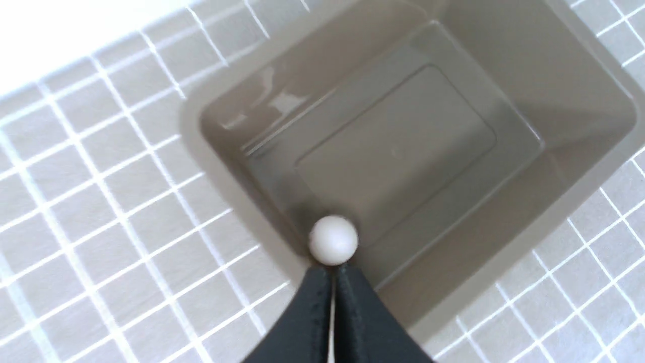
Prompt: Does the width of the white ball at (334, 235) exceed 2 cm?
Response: Yep.

